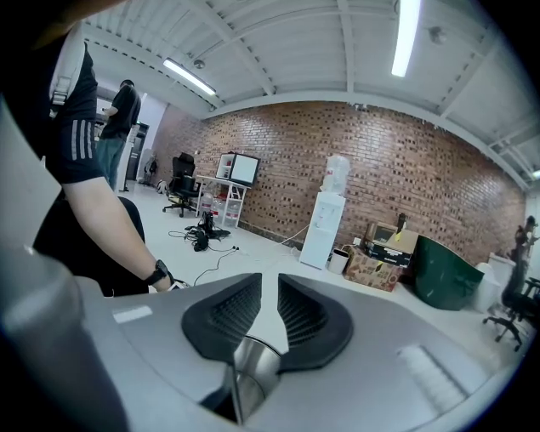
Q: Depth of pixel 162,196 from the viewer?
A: 3.16 meters
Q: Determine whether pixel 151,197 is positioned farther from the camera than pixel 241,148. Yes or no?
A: Yes
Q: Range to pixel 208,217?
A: 1.56 meters
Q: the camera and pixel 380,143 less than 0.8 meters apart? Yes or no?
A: No
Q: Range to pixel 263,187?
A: 2.06 meters
